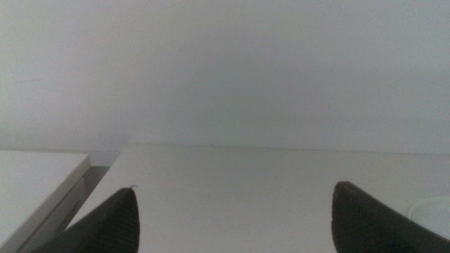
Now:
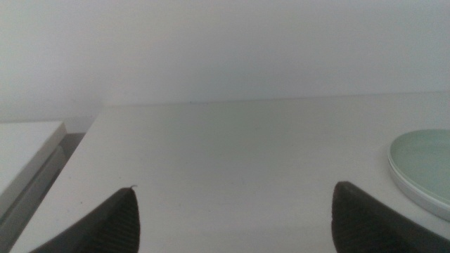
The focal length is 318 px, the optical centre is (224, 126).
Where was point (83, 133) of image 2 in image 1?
[108, 166]
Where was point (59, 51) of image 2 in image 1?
[95, 89]
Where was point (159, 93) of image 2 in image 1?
[182, 134]
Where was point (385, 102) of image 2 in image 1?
[404, 162]
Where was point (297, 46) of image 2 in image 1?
[318, 100]
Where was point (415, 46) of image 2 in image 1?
[434, 110]
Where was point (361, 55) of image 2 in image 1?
[381, 115]
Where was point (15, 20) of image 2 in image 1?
[59, 58]
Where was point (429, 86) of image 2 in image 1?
[448, 150]
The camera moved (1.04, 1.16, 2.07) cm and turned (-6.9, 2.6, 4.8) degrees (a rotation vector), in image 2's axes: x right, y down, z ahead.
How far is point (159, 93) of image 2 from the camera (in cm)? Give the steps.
Match in image 1: (182, 134)
Lens distortion: small
Without the rotation = (182, 134) rotated by (6.9, -2.6, -4.8) degrees = (166, 100)
Disparity in x = 166 - 159 = 7 px, too small to triangulate
Depth ≈ 62.8 cm
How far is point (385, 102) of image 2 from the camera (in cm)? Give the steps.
Match in image 1: (404, 162)
Lens distortion: small
Without the rotation = (404, 162) rotated by (6.9, -2.6, -4.8) degrees = (386, 109)
Disparity in y = 109 - 102 = 7 px, too small to triangulate
Depth ≈ 61.7 cm
